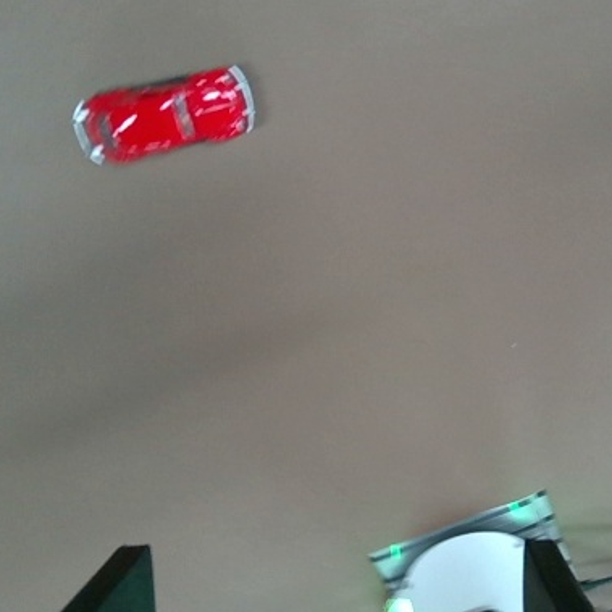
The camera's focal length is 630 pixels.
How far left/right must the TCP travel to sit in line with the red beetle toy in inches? Estimate: 5.8 in left.
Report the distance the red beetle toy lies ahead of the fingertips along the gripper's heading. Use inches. The red beetle toy is 9.5 in ahead.
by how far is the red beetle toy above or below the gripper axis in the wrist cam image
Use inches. Move 6.4 in up.
